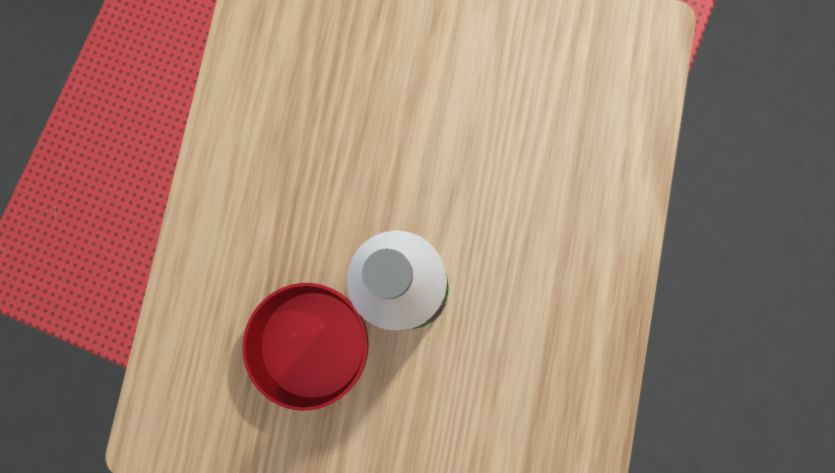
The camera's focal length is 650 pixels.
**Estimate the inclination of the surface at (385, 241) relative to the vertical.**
29 deg

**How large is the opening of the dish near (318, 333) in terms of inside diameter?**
10.0 centimeters

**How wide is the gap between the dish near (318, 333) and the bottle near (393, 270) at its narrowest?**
1.1 centimeters

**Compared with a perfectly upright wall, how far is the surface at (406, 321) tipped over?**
29 deg

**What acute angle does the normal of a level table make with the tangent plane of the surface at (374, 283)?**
90 deg

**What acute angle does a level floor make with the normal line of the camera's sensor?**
81 deg

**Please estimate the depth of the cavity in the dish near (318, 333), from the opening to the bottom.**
3.0 centimeters

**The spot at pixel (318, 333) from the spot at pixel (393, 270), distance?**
20.9 centimeters

